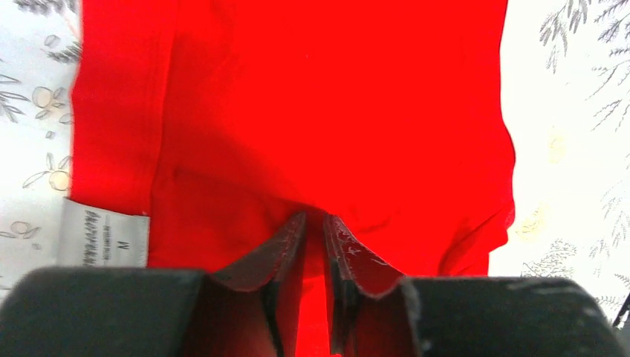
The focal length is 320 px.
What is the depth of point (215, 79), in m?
0.135
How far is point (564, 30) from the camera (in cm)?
16.7
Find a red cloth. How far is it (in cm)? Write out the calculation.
Position in the image: (263, 108)
Opposite edges: (73, 137), (509, 137)
Size in pixels = 509 - 73 = 436 px
Physical size ≈ 20.6 cm
Depth = focal length * physical size / size in pixels = 320 * 20.6 / 436 = 15.1 cm
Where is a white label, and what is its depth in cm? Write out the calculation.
Position in the image: (103, 239)
Opposite edges: (61, 232), (147, 238)
Size in pixels = sqrt((147 - 61)^2 + (238 - 232)^2) = 86 px
Physical size ≈ 3.7 cm
Depth = focal length * physical size / size in pixels = 320 * 3.7 / 86 = 13.8 cm
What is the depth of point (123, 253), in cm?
14.1
